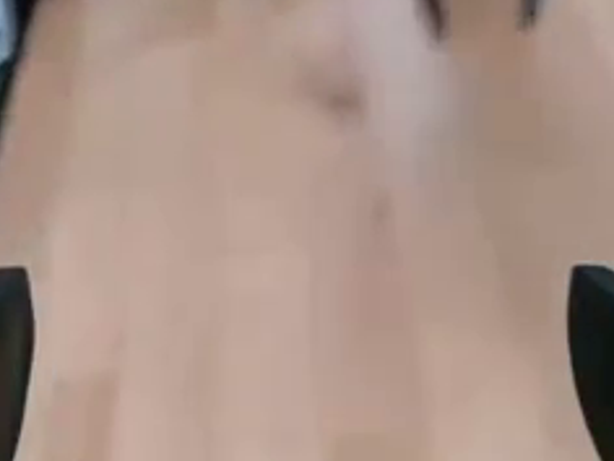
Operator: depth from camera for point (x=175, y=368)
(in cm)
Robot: It's 40.5 centimetres away.
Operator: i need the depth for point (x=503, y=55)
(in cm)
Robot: The depth is 52.5 centimetres.
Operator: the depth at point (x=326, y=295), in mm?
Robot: It's about 423 millimetres away.
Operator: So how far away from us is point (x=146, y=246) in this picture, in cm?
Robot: Its depth is about 45.7 centimetres.
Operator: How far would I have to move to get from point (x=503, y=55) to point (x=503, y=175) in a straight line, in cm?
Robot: I'd say 10.1 centimetres.
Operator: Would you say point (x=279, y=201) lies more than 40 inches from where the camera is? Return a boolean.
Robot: false
